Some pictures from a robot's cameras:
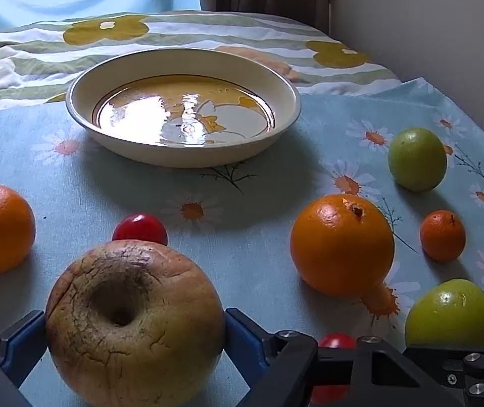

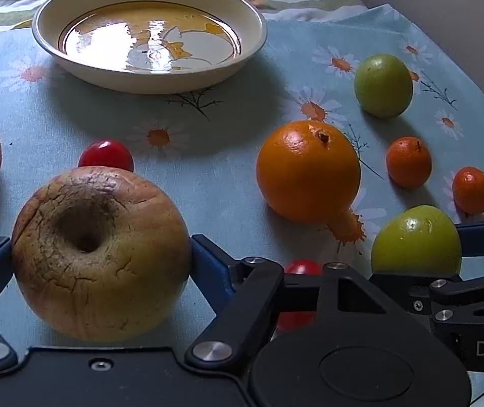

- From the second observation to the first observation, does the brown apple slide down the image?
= yes
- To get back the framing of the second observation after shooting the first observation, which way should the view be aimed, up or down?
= down
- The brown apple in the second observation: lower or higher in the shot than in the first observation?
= higher
